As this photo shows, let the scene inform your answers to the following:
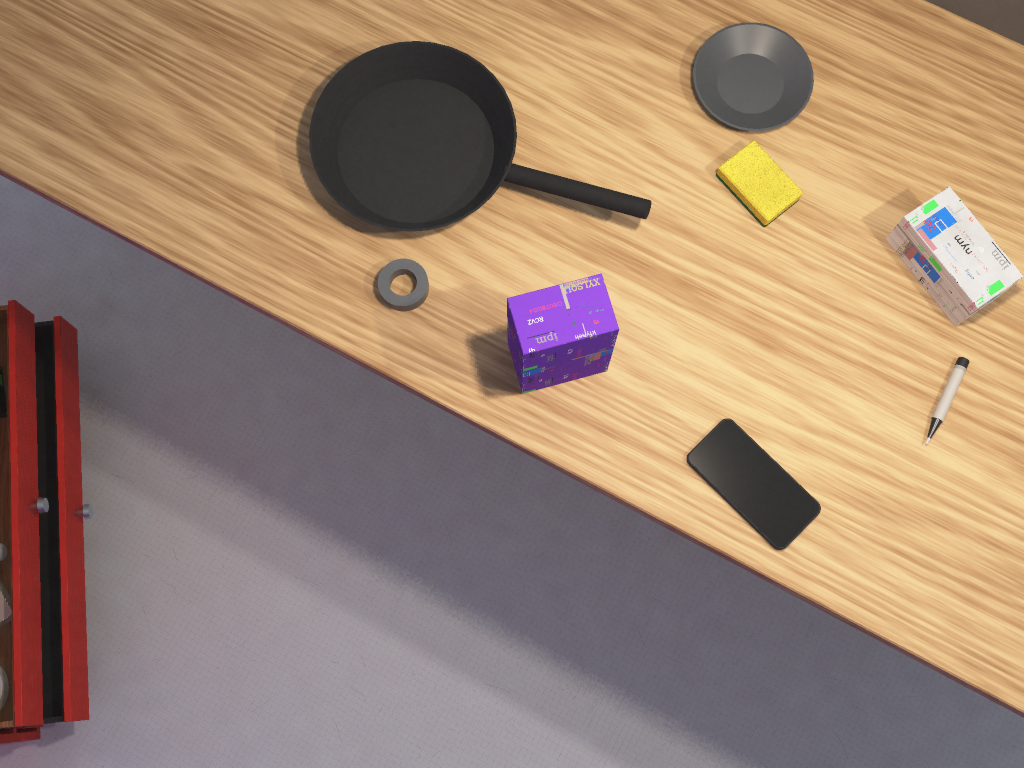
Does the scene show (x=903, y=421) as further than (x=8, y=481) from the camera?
No

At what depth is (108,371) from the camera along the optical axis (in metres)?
2.256

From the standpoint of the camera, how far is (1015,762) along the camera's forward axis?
207.6 centimetres

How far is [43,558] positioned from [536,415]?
113.6 centimetres

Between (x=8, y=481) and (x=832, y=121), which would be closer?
(x=832, y=121)

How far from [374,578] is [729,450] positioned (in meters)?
1.017

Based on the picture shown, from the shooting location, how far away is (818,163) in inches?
55.37

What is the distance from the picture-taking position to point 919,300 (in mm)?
1364

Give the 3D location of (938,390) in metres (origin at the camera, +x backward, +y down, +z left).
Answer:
(-1.337, 0.007, -0.481)

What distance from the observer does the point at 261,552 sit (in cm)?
217.0

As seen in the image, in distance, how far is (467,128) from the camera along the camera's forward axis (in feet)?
4.641

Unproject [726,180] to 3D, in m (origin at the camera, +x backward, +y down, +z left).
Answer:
(-1.385, -0.238, -0.250)

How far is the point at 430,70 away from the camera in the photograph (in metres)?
1.421

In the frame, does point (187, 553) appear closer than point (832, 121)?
No

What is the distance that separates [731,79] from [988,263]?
372 millimetres

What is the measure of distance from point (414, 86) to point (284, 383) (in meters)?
0.949

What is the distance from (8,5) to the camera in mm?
1462
